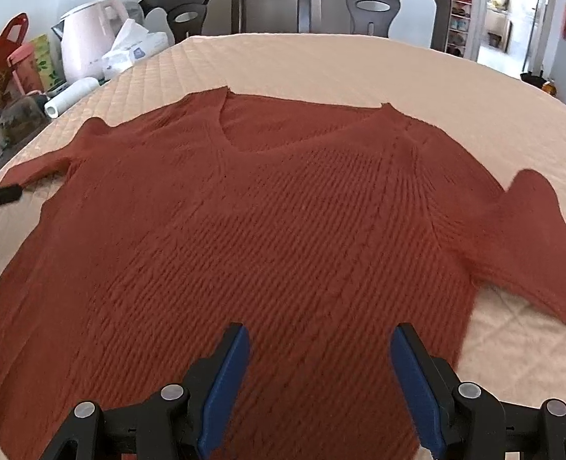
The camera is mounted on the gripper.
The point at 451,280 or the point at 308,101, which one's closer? The point at 451,280
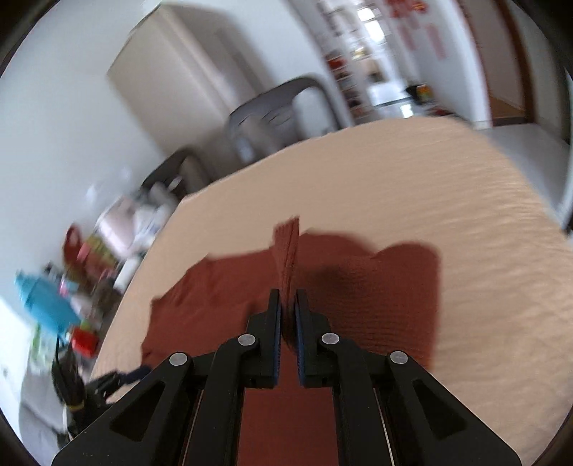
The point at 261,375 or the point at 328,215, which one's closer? The point at 261,375
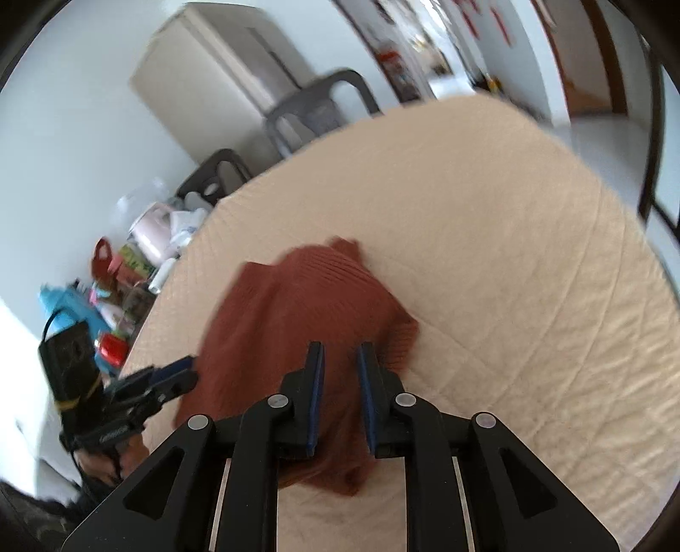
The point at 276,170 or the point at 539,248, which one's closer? The point at 539,248
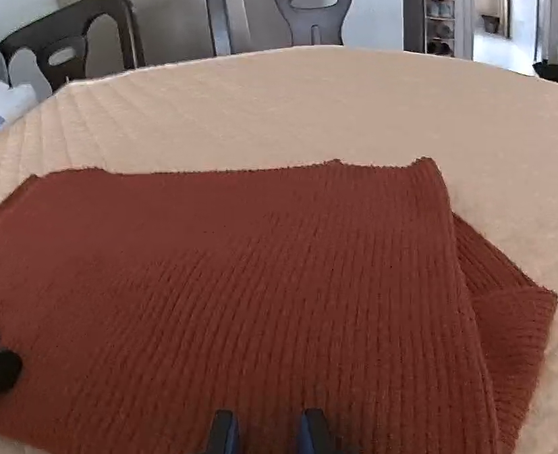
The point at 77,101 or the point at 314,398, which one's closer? The point at 314,398
